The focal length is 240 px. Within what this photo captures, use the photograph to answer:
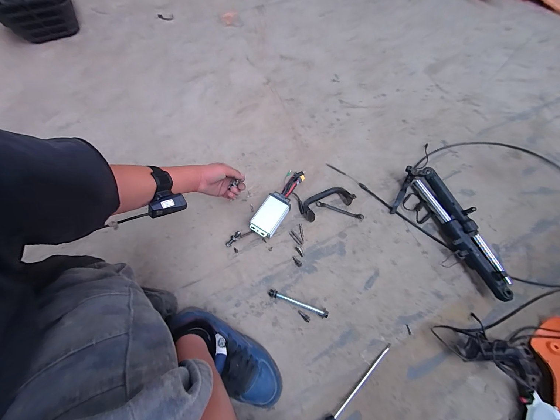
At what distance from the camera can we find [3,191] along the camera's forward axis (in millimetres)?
178

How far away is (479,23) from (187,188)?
60.22 inches

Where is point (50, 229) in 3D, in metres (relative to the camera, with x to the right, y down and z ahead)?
(-0.221, 0.019, 0.227)

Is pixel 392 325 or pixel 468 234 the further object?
pixel 468 234

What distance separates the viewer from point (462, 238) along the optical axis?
609 mm

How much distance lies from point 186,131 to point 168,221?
1.045 feet

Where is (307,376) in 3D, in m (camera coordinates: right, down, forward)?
(0.062, 0.375, 0.531)

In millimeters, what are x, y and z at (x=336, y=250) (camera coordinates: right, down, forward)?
(152, 110, 637)

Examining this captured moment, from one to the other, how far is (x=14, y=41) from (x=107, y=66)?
13.86 inches

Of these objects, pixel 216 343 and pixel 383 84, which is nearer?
pixel 216 343

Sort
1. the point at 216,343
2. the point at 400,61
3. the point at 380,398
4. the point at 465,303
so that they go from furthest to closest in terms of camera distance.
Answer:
the point at 400,61 > the point at 465,303 > the point at 380,398 > the point at 216,343

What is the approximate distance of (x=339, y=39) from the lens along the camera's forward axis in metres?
1.012

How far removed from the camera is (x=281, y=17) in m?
1.053

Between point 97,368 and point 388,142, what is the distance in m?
0.864

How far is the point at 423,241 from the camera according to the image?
656mm

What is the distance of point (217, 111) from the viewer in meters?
0.812

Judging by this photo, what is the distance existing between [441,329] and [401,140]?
0.569 metres

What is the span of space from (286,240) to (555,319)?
664 millimetres

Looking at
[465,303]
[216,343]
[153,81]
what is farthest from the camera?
[153,81]

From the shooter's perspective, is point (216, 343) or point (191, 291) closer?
point (216, 343)

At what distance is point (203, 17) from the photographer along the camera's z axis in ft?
3.413

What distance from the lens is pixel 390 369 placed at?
1.761 ft

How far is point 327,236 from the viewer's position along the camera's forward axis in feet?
2.147
